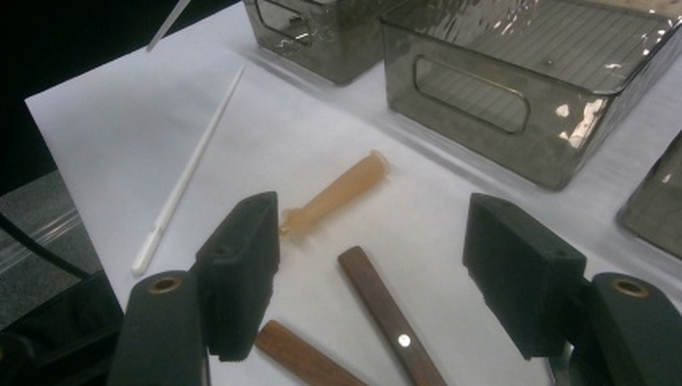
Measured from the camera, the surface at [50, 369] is 23.8 cm away.
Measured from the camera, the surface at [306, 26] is 31.0 cm away.
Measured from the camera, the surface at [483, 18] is 33.6 cm away.
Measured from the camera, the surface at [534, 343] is 7.3 cm away.
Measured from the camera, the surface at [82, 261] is 105.0 cm away.
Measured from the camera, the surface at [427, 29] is 28.5 cm away.
